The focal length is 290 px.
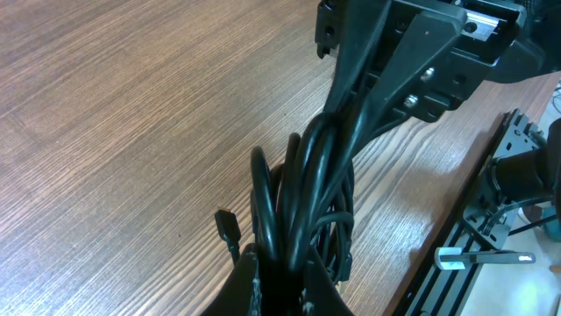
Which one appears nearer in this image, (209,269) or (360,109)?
(360,109)

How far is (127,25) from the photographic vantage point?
0.35 metres

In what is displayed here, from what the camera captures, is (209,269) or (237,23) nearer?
(209,269)

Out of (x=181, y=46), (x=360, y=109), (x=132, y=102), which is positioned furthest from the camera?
(x=181, y=46)

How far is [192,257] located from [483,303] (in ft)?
1.21

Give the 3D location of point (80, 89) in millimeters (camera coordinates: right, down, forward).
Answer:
(-226, -78, 316)

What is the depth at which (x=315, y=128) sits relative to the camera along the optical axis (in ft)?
0.37

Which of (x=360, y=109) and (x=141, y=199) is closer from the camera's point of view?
(x=360, y=109)

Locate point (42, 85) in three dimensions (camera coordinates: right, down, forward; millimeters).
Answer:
(-261, -80, 307)

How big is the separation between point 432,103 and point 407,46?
53 millimetres

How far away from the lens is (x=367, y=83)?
141mm

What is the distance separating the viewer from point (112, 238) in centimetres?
28.2

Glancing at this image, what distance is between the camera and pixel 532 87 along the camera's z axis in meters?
0.52

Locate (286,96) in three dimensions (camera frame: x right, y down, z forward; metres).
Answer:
(0.007, -0.083, 0.380)

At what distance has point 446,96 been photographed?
0.544 ft

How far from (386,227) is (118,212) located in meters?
0.31

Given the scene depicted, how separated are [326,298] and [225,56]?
0.36 meters

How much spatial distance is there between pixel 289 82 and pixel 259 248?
32.8 cm

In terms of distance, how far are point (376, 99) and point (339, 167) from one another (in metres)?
0.04

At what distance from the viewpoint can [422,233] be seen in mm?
372

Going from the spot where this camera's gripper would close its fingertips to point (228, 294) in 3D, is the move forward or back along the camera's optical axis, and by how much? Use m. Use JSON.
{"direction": "back", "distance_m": 0.034}

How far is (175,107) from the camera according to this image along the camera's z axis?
0.34 metres

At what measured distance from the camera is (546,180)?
1.087 ft

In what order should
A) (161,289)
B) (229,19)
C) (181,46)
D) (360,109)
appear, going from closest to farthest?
(360,109)
(161,289)
(181,46)
(229,19)

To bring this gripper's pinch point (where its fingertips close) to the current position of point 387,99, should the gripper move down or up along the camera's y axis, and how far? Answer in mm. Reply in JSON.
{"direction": "up", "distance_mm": 60}

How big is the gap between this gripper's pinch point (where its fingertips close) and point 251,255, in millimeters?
16

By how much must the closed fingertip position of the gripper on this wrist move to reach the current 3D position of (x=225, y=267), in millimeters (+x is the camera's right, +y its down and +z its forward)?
(-58, 81, 205)
